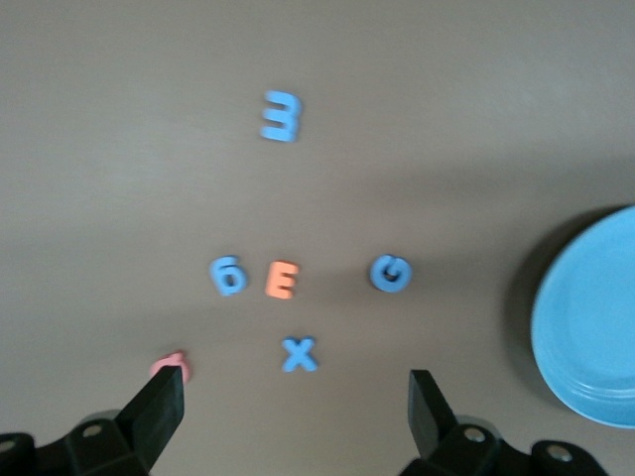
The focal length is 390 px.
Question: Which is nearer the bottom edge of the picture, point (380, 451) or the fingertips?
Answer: point (380, 451)

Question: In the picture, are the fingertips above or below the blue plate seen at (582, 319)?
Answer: below

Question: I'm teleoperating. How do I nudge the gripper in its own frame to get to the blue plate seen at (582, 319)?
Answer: right by 24.0 cm, down by 2.1 cm, forward by 16.9 cm

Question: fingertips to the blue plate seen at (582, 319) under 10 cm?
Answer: no

